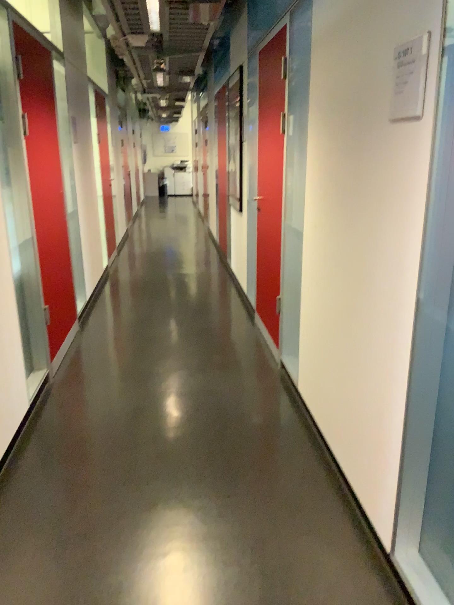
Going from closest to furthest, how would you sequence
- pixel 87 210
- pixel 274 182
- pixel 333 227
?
pixel 333 227, pixel 274 182, pixel 87 210

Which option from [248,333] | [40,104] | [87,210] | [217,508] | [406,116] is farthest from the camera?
[87,210]

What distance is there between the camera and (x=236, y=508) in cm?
205

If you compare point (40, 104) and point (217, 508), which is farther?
point (40, 104)

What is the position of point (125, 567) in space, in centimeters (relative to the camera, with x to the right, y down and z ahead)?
(-35, 95, 176)

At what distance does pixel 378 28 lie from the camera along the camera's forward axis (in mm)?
1667

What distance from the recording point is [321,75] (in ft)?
7.41

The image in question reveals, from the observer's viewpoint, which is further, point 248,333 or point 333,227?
point 248,333

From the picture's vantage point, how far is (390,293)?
166 centimetres

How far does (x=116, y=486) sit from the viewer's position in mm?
2188

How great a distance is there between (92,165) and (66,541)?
149 inches

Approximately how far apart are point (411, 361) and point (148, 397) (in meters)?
1.82

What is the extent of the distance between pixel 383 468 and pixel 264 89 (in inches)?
112

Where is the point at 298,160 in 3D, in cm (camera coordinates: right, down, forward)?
(42, -78, 293)

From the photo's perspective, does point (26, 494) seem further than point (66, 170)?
No

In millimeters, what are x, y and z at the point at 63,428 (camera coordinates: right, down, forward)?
(-855, 695, 2658)

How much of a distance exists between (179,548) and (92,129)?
415 cm

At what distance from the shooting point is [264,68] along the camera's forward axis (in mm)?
3623

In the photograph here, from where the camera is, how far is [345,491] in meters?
2.15

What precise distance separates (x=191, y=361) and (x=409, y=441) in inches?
80.7

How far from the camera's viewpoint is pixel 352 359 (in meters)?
2.04

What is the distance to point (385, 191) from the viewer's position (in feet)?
5.45

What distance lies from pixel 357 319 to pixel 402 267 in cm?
45
